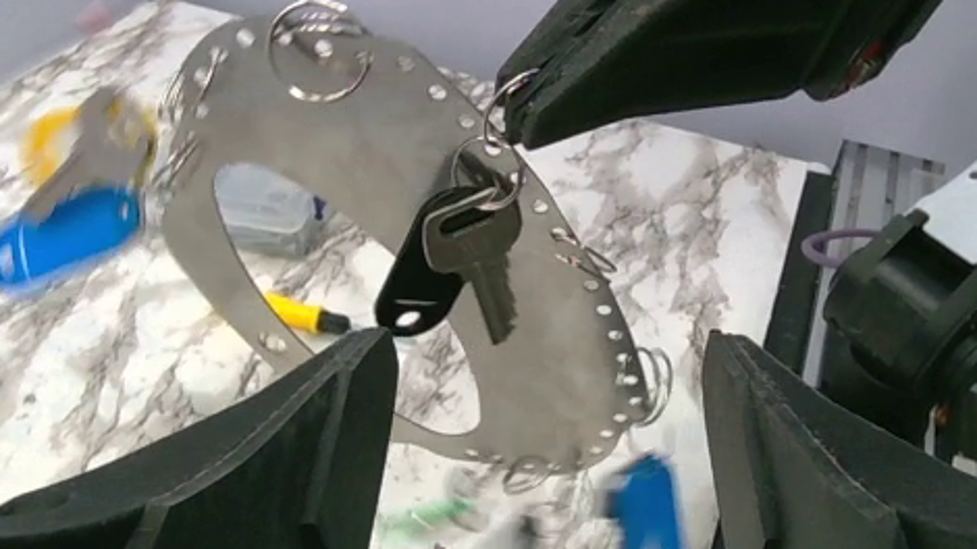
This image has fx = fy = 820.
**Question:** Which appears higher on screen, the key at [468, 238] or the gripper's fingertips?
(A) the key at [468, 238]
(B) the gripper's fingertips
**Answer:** A

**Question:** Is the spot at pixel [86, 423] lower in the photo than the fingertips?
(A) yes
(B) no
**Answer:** A

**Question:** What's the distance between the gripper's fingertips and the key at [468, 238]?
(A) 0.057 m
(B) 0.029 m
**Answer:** A

